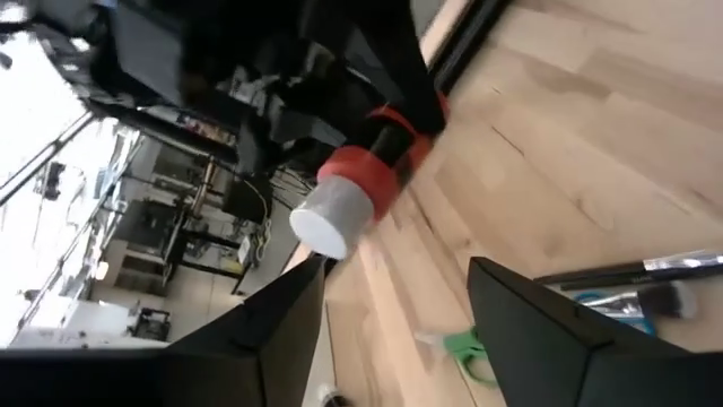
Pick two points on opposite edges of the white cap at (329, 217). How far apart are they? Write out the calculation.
Real size ≈ 3.1 cm
Edge pixels: (310, 248), (352, 182)
Size in pixels = √((352 - 310)² + (248 - 182)²) = 78 px
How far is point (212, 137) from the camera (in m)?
1.08
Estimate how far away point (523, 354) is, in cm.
7.7
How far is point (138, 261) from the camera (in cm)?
488.3
